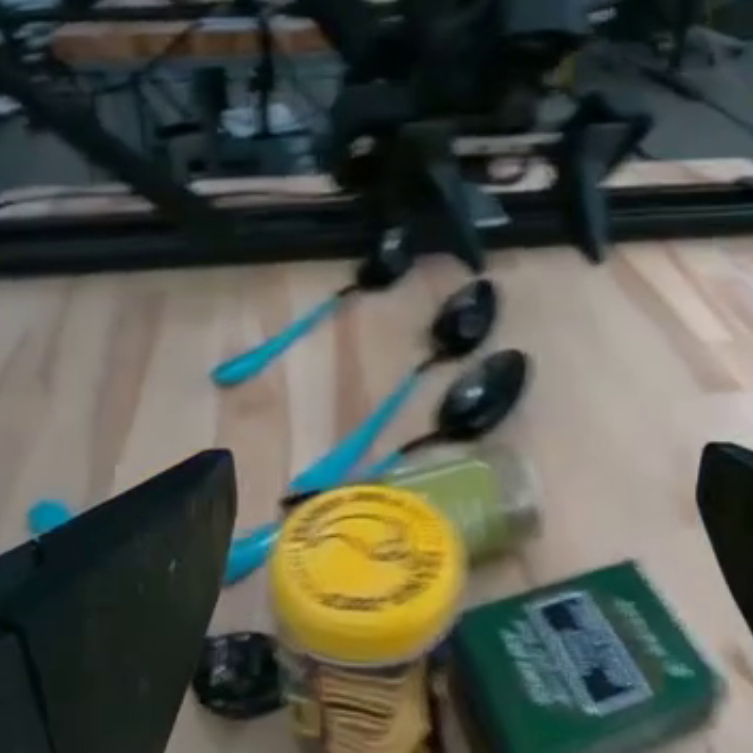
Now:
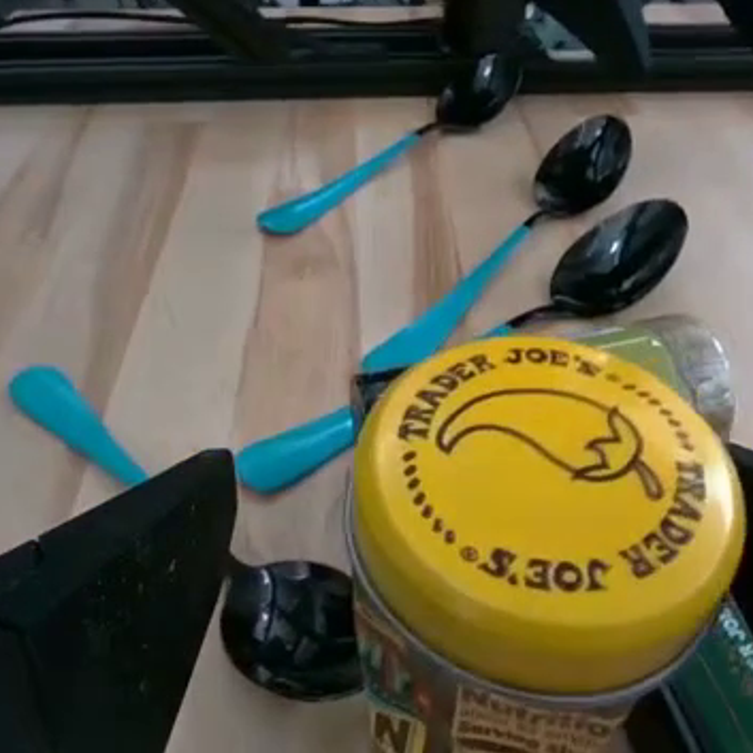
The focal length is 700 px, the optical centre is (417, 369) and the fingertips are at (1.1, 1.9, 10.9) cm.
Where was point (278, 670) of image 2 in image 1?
[228, 700]
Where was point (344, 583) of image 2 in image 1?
[271, 641]
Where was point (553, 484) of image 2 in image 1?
[363, 562]
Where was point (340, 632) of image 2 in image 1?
[269, 673]
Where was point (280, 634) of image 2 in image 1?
[229, 678]
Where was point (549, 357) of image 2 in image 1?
[375, 496]
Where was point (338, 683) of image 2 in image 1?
[267, 703]
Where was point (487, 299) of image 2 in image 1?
[387, 430]
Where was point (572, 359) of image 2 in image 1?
[388, 497]
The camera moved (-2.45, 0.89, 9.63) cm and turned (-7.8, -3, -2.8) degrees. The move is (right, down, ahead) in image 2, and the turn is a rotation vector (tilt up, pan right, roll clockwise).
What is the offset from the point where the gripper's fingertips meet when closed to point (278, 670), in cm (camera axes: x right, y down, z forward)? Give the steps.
Match in image 1: (228, 700)
Lens distortion: small
Corrected for the turn = (228, 700) rotated by (7.8, 3, 2.8) degrees = (263, 579)
Disparity in y = 579 - 670 = -91 px
Pixels from centre = 579 - 369 = 210 px
Depth = (focal length * move down - pixels from centre * move ahead) / disparity = (700 * 0.89 - 210 * 9.63) / (-91) = (623 - 2022.3) / (-91) = -1399.3 / (-91) = 15.4 cm
Right of the camera = (x - centre x) * depth / focal length = (278 - 417) * 15.4 / 700 = -3.1 cm
Down from the camera = (y - centre y) * depth / focal length = (670 - 369) * 15.4 / 700 = 6.6 cm
Offset = (right, down, depth) - fingertips = (-3.1, 6.6, 15.4) - (1.1, 1.9, 10.9) = (-4.2, 4.7, 4.5) cm
Between the fingers? no
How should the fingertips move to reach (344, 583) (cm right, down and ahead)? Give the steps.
Match in image 1: (271, 641)
Lens distortion: small
Corrected for the turn = (271, 641) rotated by (7.8, 3, 2.8) degrees = (304, 528)
Disparity in y = 528 - 583 = -55 px
Pixels from centre = 528 - 369 = 159 px
Depth = (focal length * move down - pixels from centre * move ahead) / disparity = (700 * 0.89 - 159 * 9.63) / (-55) = (623 - 1531.17) / (-55) = -908.17 / (-55) = 16.5 cm
Right of the camera = (x - centre x) * depth / focal length = (344 - 417) * 16.5 / 700 = -1.7 cm
Down from the camera = (y - centre y) * depth / focal length = (583 - 369) * 16.5 / 700 = 5.0 cm
Offset = (right, down, depth) - fingertips = (-1.7, 5.0, 16.5) - (1.1, 1.9, 10.9) = (-2.8, 3.1, 5.6) cm
Between the fingers? no
